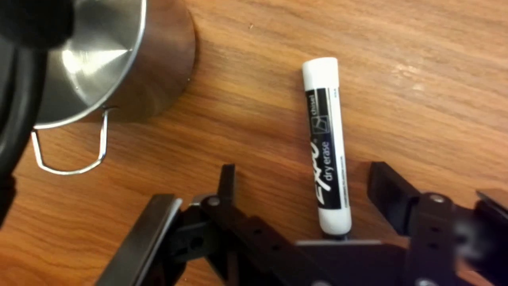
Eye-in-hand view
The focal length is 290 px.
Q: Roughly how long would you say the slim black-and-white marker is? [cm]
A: 9.8cm
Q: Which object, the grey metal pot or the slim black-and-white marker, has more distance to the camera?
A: the grey metal pot
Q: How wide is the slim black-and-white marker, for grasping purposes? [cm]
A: 1.7cm
